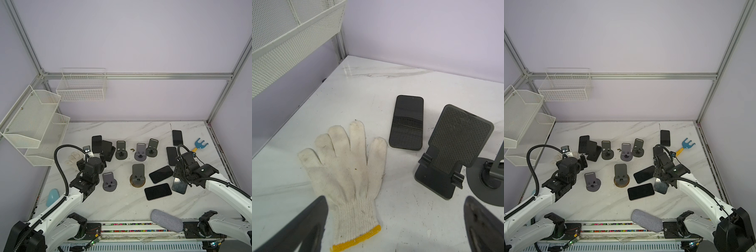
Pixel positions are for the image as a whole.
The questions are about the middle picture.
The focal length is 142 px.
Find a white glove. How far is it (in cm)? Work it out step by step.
Position in the image: (347, 174)
Opposite edges: (334, 125), (372, 236)
Size in pixels = √((372 − 334)² + (236 − 125)²) = 117 px
Actual size ≈ 21.7 cm
Depth = focal length × actual size / size in pixels = 142 × 21.7 / 117 = 26.3 cm
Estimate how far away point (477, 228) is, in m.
0.081
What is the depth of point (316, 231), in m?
0.082
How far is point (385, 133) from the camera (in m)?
0.321
